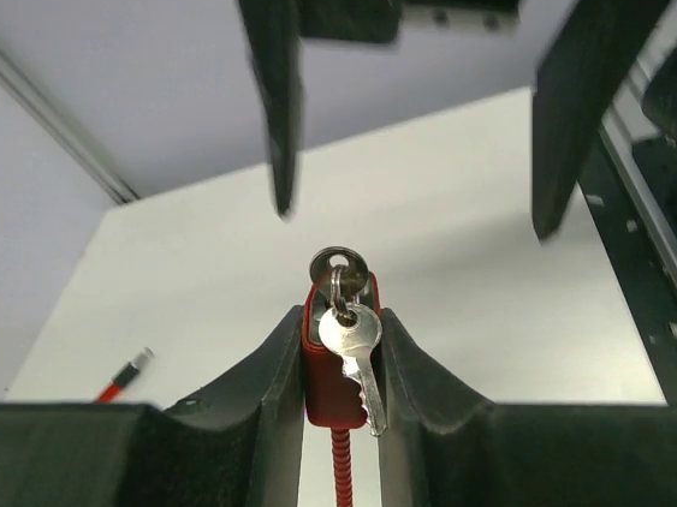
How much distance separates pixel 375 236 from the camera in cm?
51.7

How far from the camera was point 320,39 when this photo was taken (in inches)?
7.30

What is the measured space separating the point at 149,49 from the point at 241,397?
681 mm

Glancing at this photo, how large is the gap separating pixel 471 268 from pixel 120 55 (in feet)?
1.819

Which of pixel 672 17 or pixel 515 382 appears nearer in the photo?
pixel 515 382

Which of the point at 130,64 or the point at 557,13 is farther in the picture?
the point at 130,64

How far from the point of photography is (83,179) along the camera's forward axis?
773 mm

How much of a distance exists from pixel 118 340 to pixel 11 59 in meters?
0.428

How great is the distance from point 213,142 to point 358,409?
0.696 meters

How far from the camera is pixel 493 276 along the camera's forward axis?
1.393 feet

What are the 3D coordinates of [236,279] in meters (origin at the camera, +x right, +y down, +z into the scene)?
(-0.122, 0.031, 0.562)

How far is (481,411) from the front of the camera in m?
0.041

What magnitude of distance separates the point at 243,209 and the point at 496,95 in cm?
39.1

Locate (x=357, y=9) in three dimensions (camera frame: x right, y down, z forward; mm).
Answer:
(7, -90, 171)

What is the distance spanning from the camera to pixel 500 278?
421mm

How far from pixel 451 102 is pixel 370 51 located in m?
0.140

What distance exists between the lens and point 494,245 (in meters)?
0.448

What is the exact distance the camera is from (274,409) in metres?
0.077

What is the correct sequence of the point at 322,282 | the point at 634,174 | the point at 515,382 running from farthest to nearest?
the point at 634,174
the point at 515,382
the point at 322,282

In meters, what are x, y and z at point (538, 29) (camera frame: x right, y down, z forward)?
(0.256, -0.287, 0.588)

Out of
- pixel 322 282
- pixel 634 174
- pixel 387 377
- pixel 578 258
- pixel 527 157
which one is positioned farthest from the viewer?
pixel 527 157

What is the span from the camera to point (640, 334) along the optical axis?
357 mm

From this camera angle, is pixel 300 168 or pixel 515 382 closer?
pixel 515 382
